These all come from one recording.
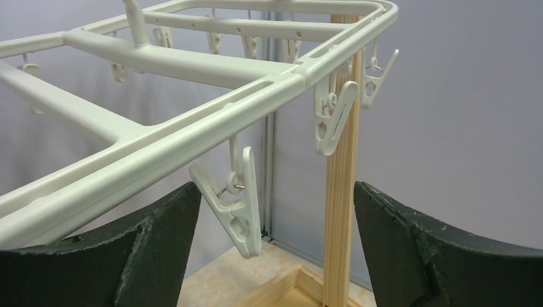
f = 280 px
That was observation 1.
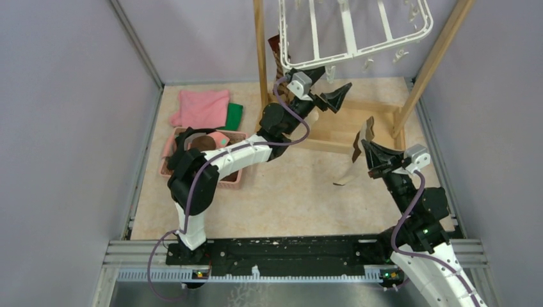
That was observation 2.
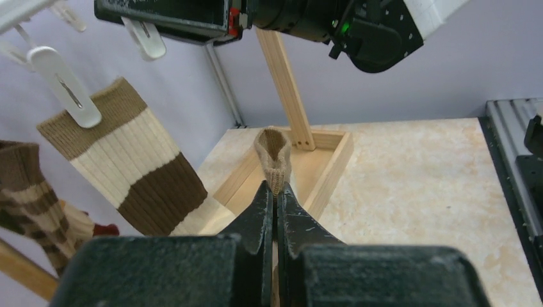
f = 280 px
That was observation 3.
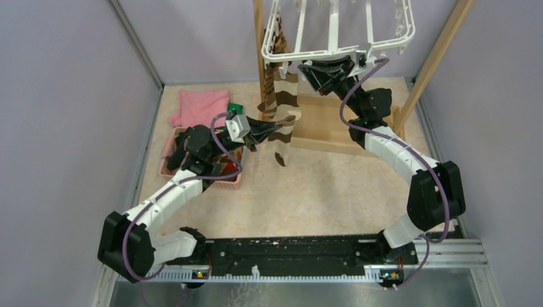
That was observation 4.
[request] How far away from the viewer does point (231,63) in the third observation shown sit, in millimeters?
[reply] I'd say 863mm.
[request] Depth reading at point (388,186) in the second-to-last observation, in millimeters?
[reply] 558mm.
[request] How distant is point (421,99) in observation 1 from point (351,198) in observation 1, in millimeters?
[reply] Roughly 256mm.
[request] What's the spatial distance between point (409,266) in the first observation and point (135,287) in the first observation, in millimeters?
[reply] Just about 85mm.
